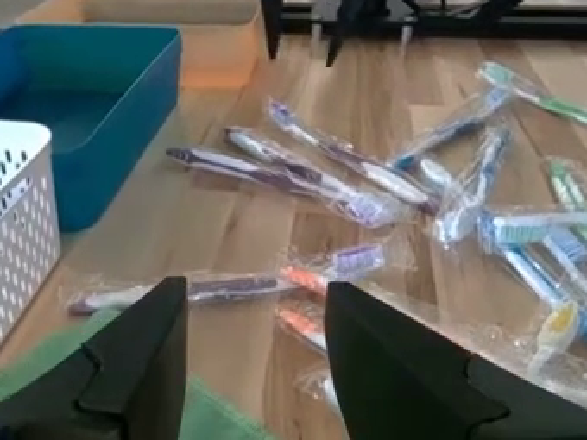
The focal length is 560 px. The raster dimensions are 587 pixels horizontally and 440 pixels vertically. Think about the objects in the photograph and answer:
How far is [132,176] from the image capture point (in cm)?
43.3

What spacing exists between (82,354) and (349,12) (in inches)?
15.41

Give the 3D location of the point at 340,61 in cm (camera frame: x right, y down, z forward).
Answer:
(5.1, -18.0, 64.7)

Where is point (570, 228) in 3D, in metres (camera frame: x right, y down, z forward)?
(0.162, 0.005, 0.359)

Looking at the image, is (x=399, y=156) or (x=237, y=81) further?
(x=237, y=81)

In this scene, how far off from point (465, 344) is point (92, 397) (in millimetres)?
267

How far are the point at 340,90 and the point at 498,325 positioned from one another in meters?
0.329

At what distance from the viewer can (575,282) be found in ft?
1.119

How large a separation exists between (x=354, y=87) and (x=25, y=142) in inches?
14.24

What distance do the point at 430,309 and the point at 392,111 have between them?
263mm

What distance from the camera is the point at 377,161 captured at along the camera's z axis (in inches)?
17.75

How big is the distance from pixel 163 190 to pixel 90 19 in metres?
0.415

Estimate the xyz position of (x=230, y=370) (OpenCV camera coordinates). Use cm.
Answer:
(-3.3, 7.6, 28.3)

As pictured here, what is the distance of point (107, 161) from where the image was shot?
381mm

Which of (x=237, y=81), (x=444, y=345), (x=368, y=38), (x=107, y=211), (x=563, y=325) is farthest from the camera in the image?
(x=368, y=38)

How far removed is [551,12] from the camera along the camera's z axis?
73.5 centimetres

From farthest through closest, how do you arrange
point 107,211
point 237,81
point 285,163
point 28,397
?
1. point 237,81
2. point 285,163
3. point 107,211
4. point 28,397

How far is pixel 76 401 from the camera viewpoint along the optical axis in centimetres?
5.9

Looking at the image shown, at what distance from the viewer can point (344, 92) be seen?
577 millimetres

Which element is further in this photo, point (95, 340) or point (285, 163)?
point (285, 163)

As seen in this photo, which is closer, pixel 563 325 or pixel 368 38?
pixel 563 325

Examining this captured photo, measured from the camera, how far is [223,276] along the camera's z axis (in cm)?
33.9

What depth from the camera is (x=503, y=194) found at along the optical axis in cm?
42.8
